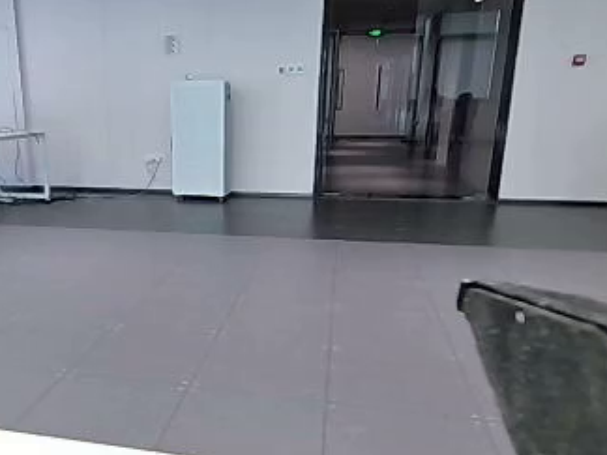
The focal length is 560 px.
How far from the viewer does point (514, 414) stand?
0.098 metres

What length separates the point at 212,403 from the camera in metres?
1.557

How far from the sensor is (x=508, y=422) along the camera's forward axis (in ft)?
0.327

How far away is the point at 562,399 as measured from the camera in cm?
8.6

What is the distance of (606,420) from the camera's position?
0.079m

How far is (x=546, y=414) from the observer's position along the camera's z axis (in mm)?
90

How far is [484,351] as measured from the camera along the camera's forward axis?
0.106m
